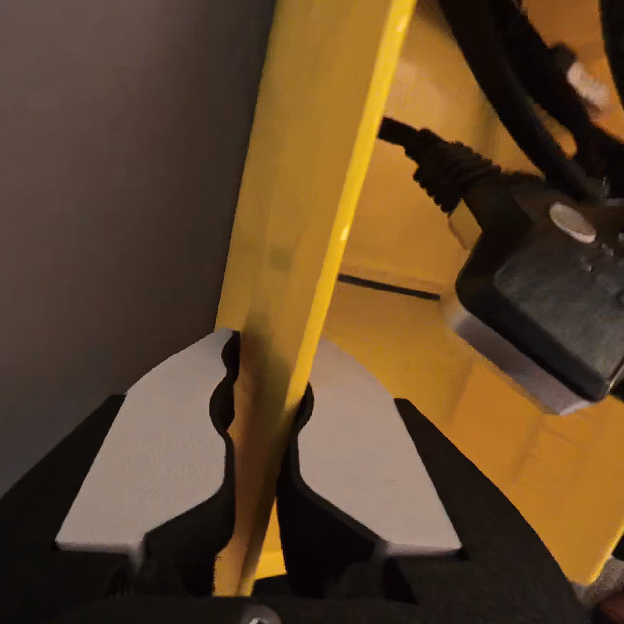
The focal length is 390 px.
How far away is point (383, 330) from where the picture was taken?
0.219 meters

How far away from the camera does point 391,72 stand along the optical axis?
88mm

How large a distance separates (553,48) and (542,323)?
14.9cm

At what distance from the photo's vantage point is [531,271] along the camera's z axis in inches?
3.93

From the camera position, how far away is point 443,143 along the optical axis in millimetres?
146

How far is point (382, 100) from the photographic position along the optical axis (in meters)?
0.089

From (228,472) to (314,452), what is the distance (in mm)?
18

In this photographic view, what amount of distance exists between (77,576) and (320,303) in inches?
2.71

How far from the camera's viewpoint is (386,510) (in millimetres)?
67

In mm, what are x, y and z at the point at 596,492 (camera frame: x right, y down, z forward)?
(142, 94, 210)

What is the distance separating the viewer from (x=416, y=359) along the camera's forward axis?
23.5 centimetres

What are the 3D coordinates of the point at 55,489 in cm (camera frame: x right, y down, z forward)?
(-4.6, 3.2, 6.2)

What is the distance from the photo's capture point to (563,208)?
11.6cm

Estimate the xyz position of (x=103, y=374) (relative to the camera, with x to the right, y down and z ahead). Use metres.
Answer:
(-0.093, 0.028, 0.161)

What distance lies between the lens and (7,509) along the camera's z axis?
2.27 inches
